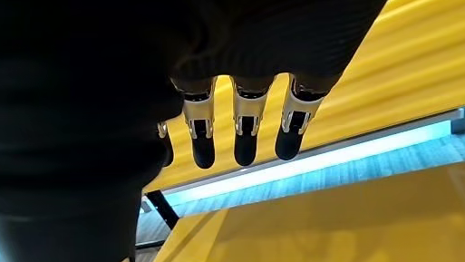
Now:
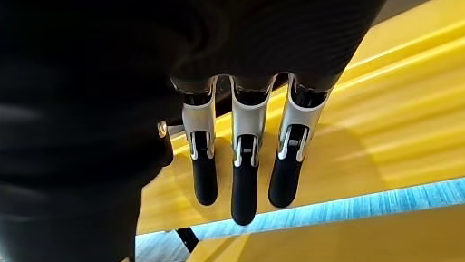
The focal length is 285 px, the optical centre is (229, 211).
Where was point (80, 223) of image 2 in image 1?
on the gripper
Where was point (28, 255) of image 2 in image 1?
on the gripper
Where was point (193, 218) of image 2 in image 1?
[175, 178]
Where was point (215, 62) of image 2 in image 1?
on the gripper
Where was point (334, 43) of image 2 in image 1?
on the gripper
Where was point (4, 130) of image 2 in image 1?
on the gripper
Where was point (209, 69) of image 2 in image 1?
on the gripper
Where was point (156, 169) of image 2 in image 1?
on the gripper
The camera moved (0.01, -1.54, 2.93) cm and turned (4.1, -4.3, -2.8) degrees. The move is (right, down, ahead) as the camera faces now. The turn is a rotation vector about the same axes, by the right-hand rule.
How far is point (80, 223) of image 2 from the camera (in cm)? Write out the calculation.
Same point in image 1: it moves with the camera, so can't triangulate
Depth by eye ≈ 6.2 cm
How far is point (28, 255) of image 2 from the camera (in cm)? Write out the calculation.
Same point in image 1: it moves with the camera, so can't triangulate
Depth by eye ≈ 6.3 cm
